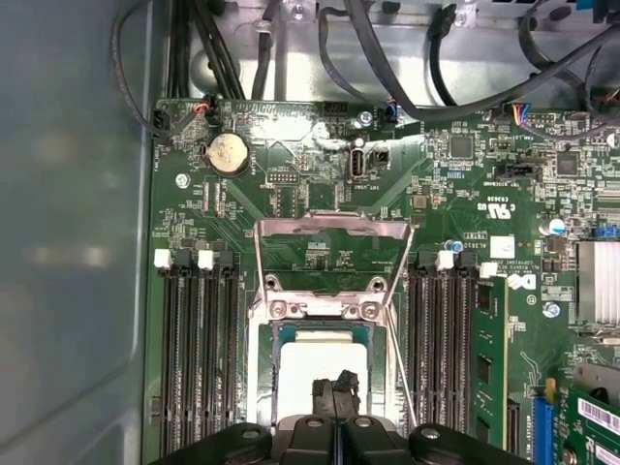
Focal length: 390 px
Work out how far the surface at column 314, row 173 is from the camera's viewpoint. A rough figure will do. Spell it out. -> eight inches
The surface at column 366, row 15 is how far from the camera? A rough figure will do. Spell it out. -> five inches
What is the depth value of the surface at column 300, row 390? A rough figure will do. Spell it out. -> seven inches
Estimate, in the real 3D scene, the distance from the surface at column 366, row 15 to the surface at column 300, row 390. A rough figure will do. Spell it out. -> seven inches
